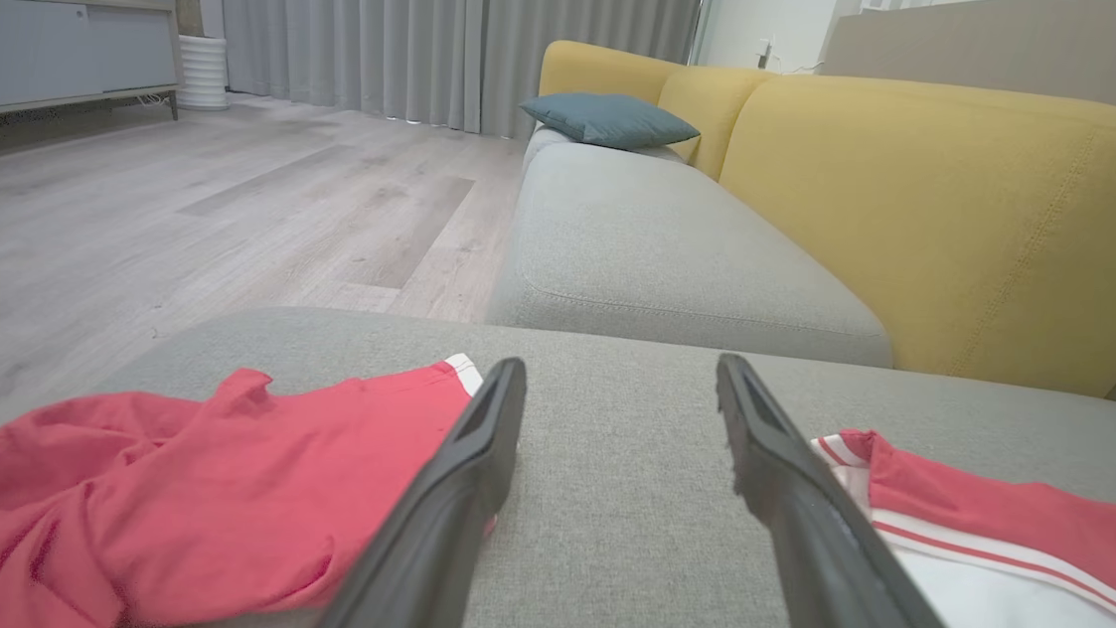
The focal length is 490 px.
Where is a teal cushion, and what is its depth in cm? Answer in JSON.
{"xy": [610, 120], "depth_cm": 157.6}
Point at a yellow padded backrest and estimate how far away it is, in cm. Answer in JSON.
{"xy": [1008, 212], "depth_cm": 58.6}
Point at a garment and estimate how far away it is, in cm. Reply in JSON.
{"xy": [182, 510], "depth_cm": 17.9}
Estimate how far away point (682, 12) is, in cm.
325.5
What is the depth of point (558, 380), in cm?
35.4
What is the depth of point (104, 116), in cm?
205.1
